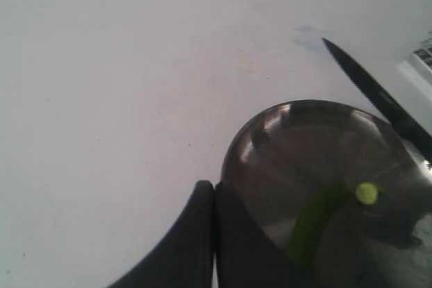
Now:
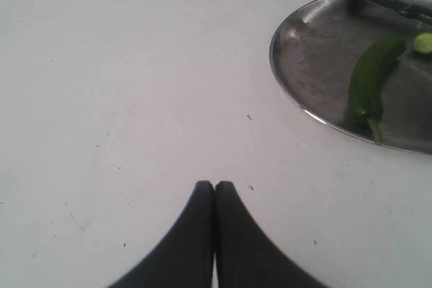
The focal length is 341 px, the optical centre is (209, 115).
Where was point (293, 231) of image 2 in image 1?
out of view
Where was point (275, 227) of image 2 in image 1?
out of view
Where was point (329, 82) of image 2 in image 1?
[274, 224]
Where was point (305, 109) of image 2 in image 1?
hidden
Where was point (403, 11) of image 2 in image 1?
[355, 144]
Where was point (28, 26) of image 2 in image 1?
out of view
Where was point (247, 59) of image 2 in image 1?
[201, 170]
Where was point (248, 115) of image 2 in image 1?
hidden
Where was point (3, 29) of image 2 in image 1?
out of view
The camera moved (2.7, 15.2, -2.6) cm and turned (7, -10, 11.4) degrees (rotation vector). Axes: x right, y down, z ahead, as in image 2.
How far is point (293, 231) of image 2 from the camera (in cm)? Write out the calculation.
Same point in image 1: out of view, so can't triangulate
Estimated depth ≈ 21.6 cm
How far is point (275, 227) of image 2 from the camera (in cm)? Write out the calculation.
Same point in image 1: out of view, so can't triangulate
Estimated depth ≈ 21.9 cm
